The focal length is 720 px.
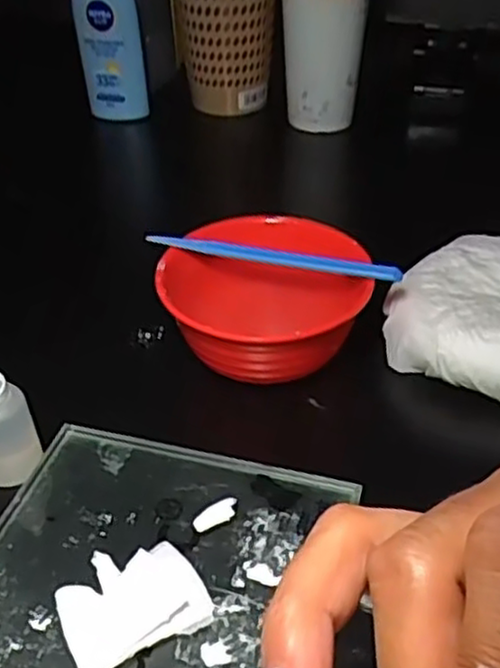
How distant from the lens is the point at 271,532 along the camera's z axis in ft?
0.97

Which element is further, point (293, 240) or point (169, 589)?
point (293, 240)

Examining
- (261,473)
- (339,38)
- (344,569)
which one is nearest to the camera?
(344,569)

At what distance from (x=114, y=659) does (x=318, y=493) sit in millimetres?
117

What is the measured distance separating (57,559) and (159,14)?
53.3 centimetres

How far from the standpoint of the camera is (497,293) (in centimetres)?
39.2

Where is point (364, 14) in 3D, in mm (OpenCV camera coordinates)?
(87, -238, 586)

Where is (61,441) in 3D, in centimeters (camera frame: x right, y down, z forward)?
(-9.2, 5.4, 34.9)

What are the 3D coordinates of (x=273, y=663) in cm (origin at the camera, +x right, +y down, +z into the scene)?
(0.5, 6.6, 13.5)

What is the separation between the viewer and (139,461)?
33.7cm

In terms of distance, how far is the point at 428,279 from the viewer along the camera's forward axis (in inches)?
15.72

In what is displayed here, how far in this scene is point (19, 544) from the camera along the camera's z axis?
0.979 feet

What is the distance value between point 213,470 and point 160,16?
484 millimetres

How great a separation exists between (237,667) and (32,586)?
3.57 inches

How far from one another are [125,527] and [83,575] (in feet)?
0.10

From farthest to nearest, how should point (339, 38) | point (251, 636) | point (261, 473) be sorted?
point (339, 38) → point (261, 473) → point (251, 636)

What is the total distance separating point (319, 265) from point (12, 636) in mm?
228

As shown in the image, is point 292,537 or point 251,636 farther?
point 292,537

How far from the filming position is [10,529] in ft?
1.01

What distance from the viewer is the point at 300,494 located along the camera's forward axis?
319 millimetres

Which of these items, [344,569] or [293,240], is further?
[293,240]

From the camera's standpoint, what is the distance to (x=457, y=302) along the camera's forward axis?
38.0 cm

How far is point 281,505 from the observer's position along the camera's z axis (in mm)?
314
